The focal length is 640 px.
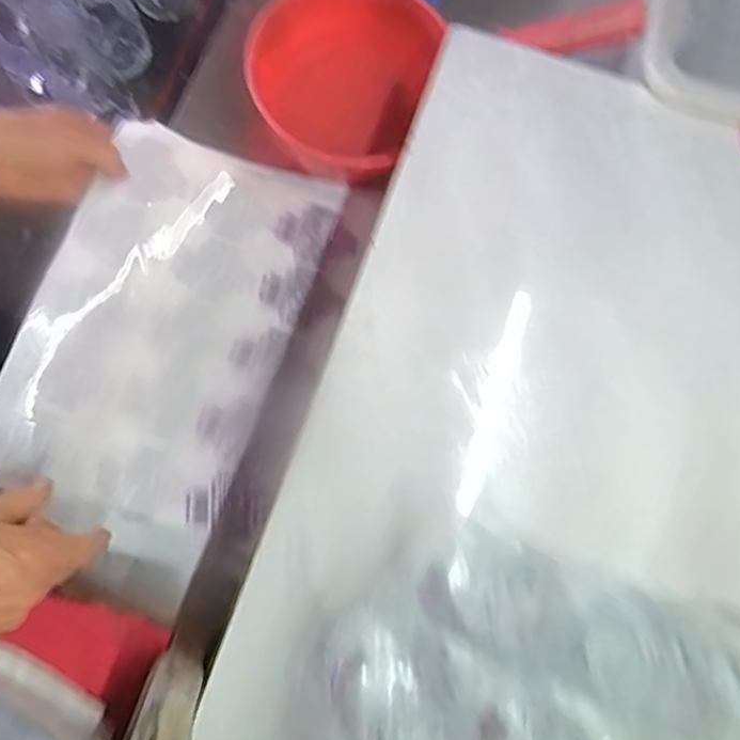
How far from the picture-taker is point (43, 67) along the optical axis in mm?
535

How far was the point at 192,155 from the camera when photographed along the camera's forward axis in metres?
0.52

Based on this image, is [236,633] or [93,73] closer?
[236,633]

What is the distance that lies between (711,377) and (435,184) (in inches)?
9.09

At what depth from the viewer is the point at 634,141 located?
0.48 metres

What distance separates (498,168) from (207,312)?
0.26 m

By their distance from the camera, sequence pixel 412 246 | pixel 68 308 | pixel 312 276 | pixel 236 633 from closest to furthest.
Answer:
pixel 236 633 < pixel 412 246 < pixel 68 308 < pixel 312 276

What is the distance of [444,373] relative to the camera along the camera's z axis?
0.42 meters

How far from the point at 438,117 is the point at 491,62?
0.07 m

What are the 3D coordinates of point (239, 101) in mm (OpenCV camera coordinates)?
(-130, -267, 597)

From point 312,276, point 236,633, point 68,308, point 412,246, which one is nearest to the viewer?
point 236,633

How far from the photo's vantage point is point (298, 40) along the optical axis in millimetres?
523

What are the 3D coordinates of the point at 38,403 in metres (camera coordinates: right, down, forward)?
(-0.254, 0.024, 0.477)

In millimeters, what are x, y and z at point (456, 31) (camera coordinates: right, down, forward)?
(68, -269, 482)

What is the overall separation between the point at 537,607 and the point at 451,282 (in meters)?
0.20

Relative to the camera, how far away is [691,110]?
49.1 centimetres

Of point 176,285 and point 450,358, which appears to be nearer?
point 450,358

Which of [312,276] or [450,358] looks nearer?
[450,358]

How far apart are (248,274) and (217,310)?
40mm

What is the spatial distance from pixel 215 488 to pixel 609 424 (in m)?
0.29

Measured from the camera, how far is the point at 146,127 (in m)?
0.49

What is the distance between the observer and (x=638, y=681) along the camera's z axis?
0.37 m

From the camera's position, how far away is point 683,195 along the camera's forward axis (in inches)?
18.66
